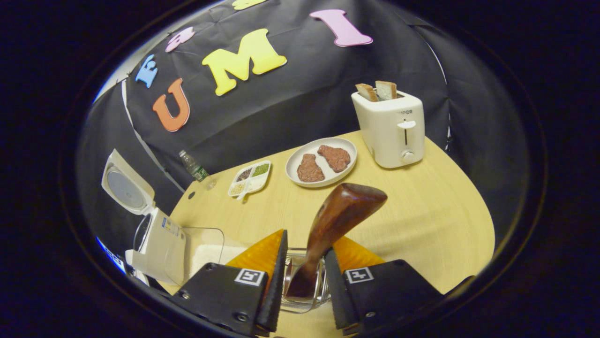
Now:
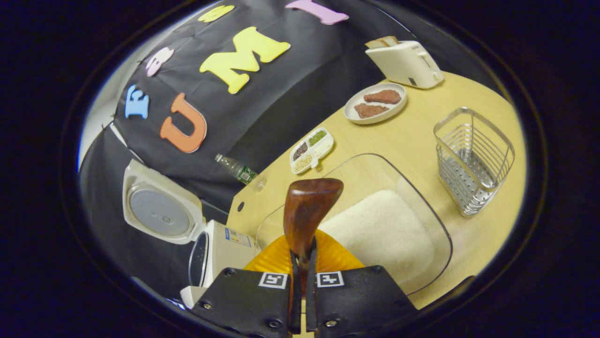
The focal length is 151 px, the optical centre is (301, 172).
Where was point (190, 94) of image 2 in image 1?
[186, 81]
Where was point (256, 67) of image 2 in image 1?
[245, 76]
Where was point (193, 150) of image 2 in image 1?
[172, 131]
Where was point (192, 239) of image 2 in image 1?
[143, 213]
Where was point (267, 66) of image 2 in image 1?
[256, 78]
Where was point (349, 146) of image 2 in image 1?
[272, 195]
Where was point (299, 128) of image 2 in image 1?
[260, 147]
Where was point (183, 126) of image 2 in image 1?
[172, 108]
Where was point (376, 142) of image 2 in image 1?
[288, 205]
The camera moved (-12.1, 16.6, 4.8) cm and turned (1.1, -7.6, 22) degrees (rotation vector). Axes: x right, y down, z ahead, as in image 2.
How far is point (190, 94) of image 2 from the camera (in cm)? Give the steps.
Match in image 1: (186, 81)
Lens distortion: too large to triangulate
Depth ≈ 49.4 cm
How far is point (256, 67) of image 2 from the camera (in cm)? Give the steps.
Match in image 1: (245, 76)
Lens distortion: too large to triangulate
Depth ≈ 47.1 cm
